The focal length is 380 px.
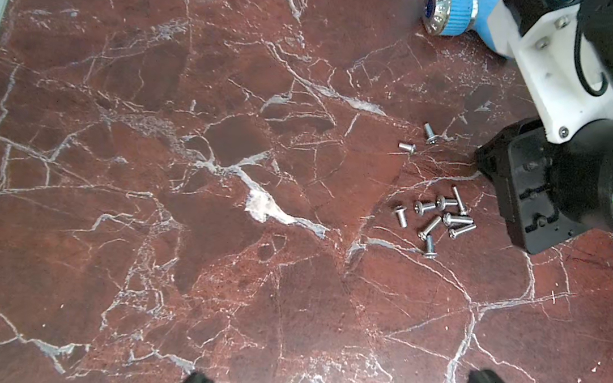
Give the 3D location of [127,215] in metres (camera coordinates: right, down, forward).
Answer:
(-0.131, 0.016, 0.297)

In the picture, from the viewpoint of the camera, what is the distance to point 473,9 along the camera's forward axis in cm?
29.3

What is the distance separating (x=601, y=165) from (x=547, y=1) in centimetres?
8.6

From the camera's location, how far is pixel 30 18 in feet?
1.03

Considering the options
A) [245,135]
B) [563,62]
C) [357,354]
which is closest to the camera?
[563,62]

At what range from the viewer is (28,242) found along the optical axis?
29.3 cm

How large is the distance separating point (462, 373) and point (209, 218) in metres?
0.22

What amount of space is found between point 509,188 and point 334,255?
0.14 meters

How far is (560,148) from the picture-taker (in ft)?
0.66

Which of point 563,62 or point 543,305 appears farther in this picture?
point 543,305

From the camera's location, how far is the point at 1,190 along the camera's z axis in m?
0.30

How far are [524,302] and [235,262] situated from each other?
0.23m

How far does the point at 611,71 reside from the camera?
0.13m

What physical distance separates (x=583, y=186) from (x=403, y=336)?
163 mm

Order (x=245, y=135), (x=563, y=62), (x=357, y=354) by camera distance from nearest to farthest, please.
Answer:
(x=563, y=62), (x=357, y=354), (x=245, y=135)

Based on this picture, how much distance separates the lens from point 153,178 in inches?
11.84

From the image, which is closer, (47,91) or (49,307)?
(49,307)

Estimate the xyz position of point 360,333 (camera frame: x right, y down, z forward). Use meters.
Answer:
(0.042, 0.100, 0.289)

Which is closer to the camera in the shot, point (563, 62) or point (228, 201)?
point (563, 62)

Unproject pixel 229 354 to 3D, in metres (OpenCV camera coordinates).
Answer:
(-0.053, 0.109, 0.285)

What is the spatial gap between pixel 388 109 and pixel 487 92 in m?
0.09

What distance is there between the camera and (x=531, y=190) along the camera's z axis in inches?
8.07

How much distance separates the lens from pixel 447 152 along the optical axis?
0.31m
